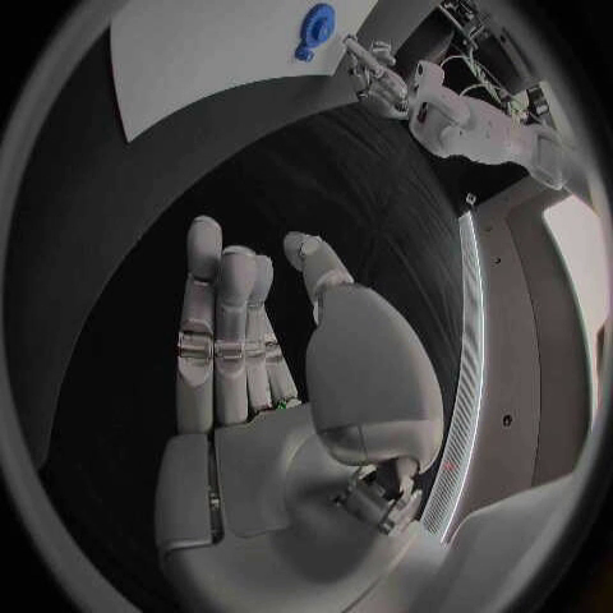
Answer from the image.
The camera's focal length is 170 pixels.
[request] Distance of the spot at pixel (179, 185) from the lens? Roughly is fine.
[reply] about 0.17 m
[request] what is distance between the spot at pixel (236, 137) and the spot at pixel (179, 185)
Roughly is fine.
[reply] about 0.11 m
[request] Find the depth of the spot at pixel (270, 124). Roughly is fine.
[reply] about 0.24 m
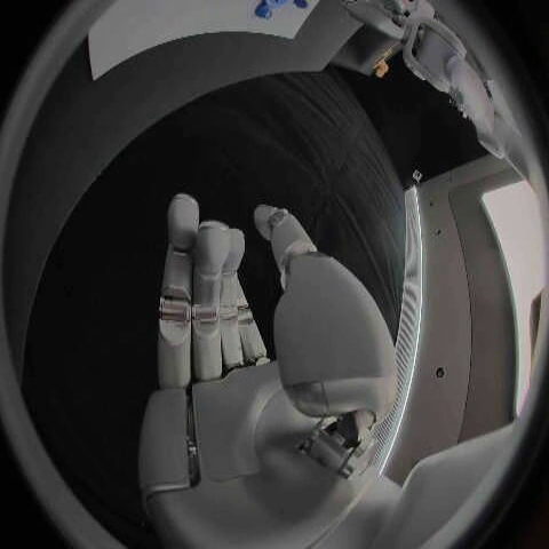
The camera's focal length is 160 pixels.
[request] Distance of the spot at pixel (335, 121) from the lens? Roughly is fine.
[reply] about 1.13 m
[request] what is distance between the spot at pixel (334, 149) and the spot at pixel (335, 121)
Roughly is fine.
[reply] about 0.35 m
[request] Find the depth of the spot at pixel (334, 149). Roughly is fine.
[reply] about 1.07 m
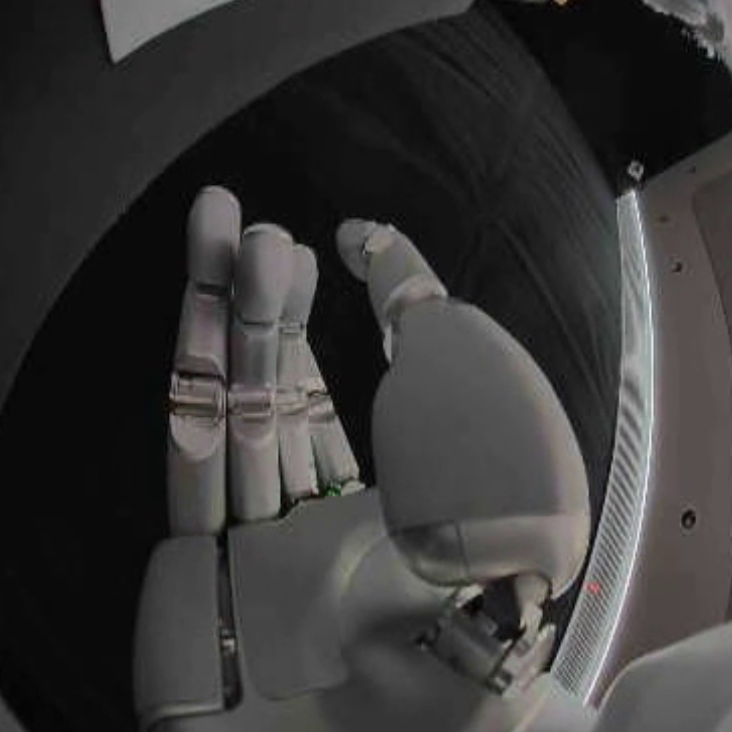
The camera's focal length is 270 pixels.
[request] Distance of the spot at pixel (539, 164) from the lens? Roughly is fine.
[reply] about 1.25 m
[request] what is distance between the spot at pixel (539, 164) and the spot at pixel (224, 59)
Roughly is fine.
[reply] about 1.77 m
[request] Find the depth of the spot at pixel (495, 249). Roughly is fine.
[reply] about 1.00 m
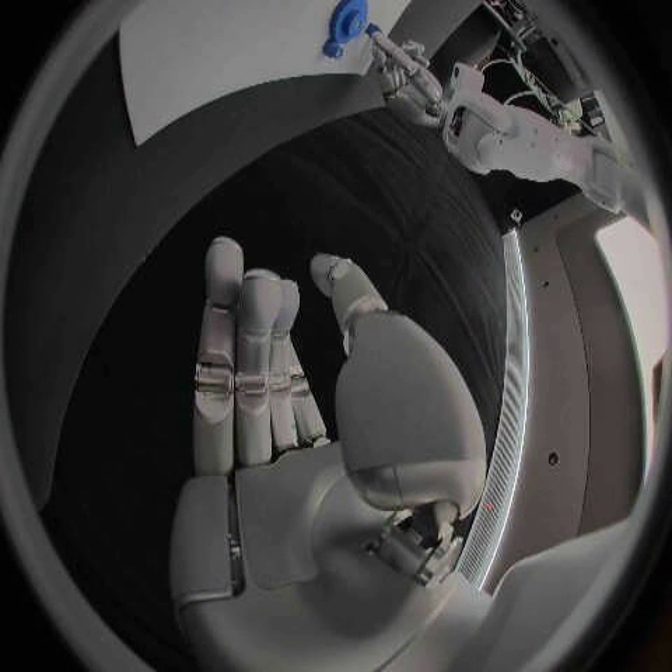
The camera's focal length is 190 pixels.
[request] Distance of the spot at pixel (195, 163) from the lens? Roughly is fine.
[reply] about 0.14 m
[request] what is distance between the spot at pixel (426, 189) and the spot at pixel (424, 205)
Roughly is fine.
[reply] about 0.17 m
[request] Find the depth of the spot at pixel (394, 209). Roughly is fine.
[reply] about 0.97 m
